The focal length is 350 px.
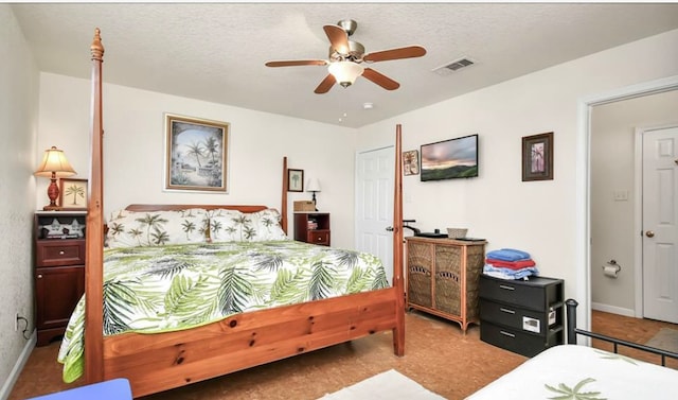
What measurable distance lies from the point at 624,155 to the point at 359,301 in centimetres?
341

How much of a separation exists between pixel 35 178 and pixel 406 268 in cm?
383

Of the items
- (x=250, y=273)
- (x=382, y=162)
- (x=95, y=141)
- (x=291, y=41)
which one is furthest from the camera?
(x=382, y=162)

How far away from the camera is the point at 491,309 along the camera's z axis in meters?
3.02

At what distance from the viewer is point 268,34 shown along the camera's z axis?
248 centimetres

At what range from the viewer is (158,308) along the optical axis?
182 centimetres

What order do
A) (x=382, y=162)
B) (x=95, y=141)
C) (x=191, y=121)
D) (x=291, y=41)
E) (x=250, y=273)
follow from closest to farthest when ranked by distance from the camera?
(x=95, y=141) → (x=250, y=273) → (x=291, y=41) → (x=191, y=121) → (x=382, y=162)

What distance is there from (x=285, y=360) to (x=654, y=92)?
10.9 ft

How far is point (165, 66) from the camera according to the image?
3059 millimetres

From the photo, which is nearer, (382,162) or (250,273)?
(250,273)

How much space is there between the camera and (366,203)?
5.10 m

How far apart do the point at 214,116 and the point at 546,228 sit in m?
3.71

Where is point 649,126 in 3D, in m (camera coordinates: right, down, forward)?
(3.20, -0.75, 3.57)

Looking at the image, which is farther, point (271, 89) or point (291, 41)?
point (271, 89)

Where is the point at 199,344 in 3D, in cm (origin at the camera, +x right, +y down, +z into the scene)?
(-77, 80, 192)

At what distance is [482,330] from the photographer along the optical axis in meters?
3.06

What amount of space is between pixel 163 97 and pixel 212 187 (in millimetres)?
1116

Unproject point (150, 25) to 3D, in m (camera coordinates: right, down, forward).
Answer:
(-1.29, -1.19, 2.38)

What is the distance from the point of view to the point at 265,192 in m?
4.52

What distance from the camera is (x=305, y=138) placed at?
4883mm

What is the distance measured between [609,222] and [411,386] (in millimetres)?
3174

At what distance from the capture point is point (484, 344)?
9.79 feet

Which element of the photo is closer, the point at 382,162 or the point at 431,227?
the point at 431,227
